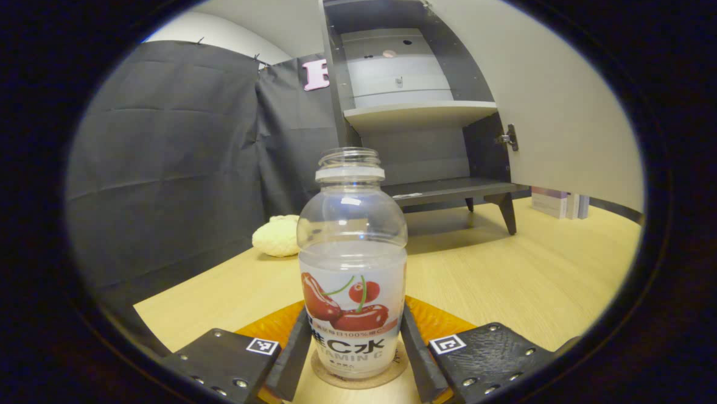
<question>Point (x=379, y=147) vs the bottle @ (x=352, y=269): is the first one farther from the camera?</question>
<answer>yes</answer>
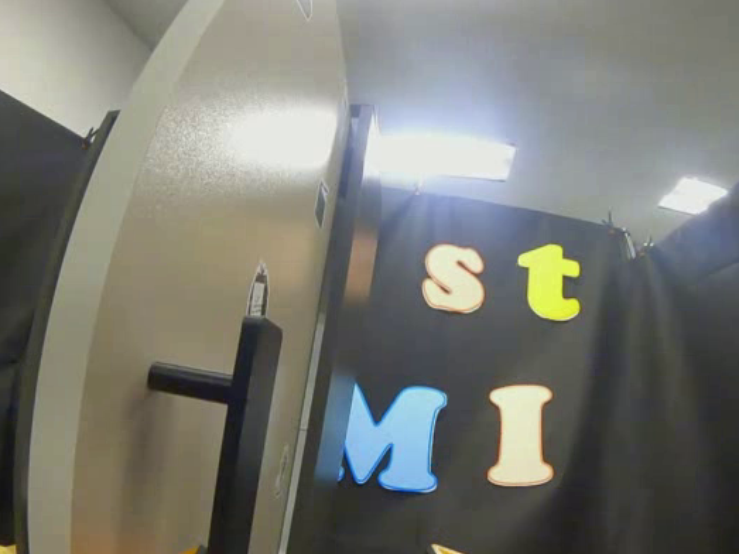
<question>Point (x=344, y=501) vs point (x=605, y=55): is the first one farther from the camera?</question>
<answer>no</answer>
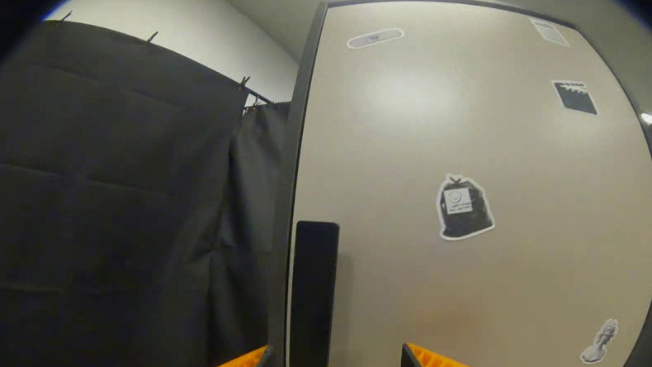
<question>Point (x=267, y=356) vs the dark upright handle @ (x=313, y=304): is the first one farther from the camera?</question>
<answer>no</answer>
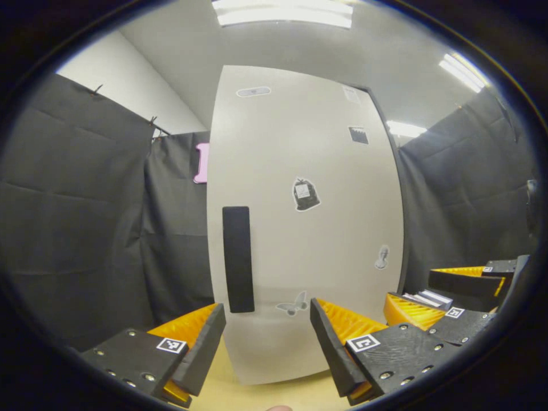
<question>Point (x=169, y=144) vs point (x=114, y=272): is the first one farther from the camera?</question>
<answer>yes</answer>
